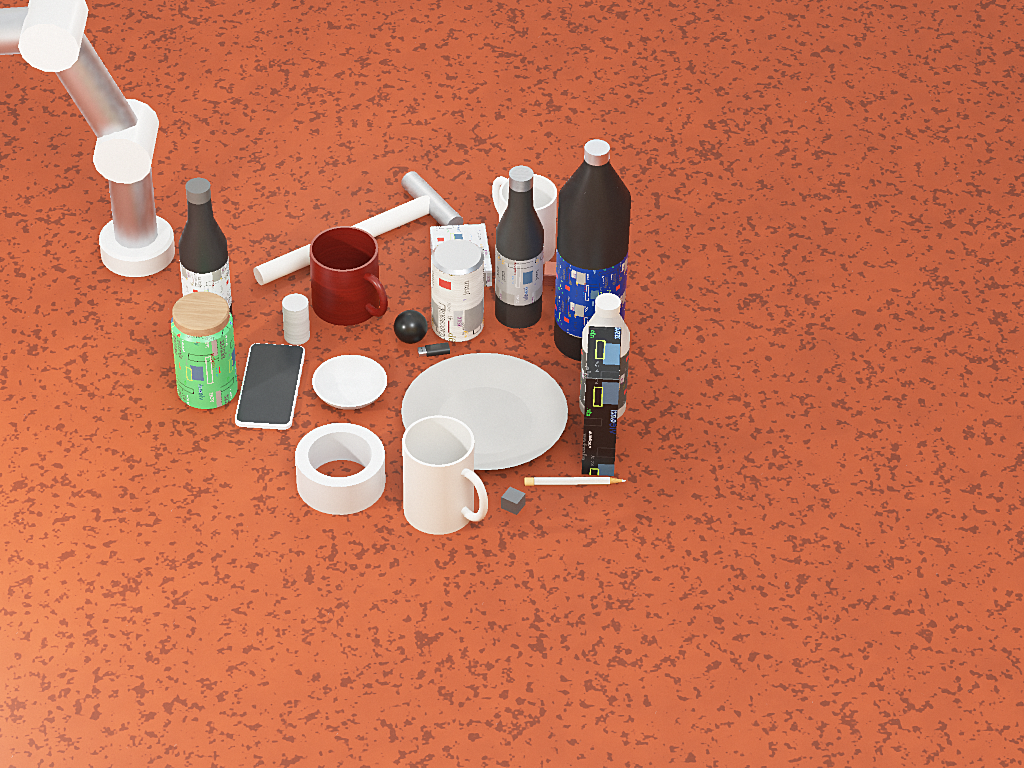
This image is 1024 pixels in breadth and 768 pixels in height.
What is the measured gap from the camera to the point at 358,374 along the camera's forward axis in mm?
3479

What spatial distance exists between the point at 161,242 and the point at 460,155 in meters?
0.445

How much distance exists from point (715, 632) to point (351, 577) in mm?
426

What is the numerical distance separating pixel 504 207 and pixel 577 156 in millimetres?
250

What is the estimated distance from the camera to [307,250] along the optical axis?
3617mm

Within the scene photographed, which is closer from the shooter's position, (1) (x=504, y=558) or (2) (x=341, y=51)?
(1) (x=504, y=558)

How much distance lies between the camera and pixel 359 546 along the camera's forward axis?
328.1 centimetres

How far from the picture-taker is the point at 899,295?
360.8 cm

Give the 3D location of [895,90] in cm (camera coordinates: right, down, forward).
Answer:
(53.6, -41.0, 391.4)

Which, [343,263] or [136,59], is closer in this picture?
[343,263]

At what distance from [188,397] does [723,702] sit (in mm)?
780

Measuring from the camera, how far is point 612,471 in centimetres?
336.2

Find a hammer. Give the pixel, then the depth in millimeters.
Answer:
(373,225), 3656 millimeters

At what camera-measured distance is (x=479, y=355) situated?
137.27 inches

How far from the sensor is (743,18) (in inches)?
158.63

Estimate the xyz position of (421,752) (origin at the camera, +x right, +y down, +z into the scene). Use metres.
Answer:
(-0.099, 0.403, 3.063)

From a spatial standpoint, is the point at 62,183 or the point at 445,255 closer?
the point at 445,255

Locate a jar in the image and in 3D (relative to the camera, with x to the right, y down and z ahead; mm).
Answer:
(204,350), at (-370, -40, 3364)

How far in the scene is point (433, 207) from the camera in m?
3.686
